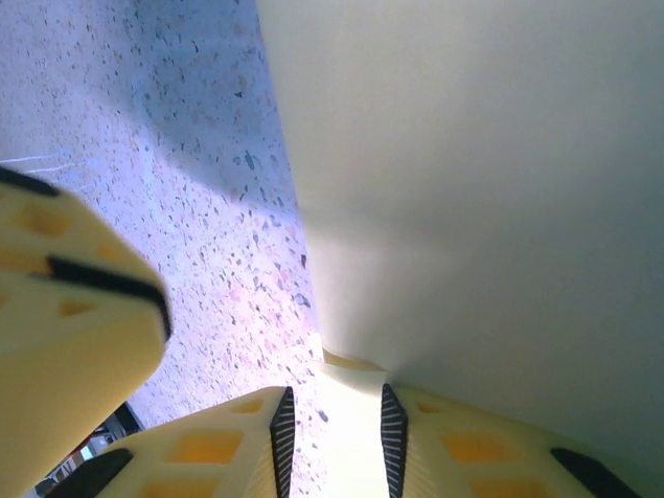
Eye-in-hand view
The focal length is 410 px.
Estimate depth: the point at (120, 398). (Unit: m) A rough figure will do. 0.08m.
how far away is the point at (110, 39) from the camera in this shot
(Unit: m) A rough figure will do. 0.15m, roughly.
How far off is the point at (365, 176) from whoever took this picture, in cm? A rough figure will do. 8cm from the camera.
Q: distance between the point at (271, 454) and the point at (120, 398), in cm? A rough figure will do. I get 3cm.
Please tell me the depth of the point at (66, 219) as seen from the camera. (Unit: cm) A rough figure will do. Somewhere near 8cm.
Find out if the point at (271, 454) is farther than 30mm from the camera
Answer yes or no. yes
